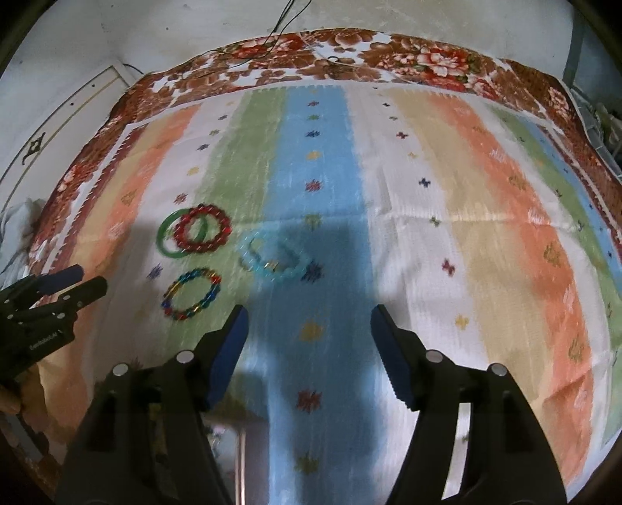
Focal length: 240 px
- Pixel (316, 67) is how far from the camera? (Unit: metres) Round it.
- about 0.54 metres
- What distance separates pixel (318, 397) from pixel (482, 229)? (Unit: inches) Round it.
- about 10 inches
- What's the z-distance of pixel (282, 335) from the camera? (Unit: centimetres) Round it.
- about 20 centimetres
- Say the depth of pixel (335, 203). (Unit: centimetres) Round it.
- about 27 centimetres
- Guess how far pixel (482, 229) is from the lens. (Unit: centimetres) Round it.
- about 24 centimetres
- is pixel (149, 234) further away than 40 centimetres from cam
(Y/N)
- N
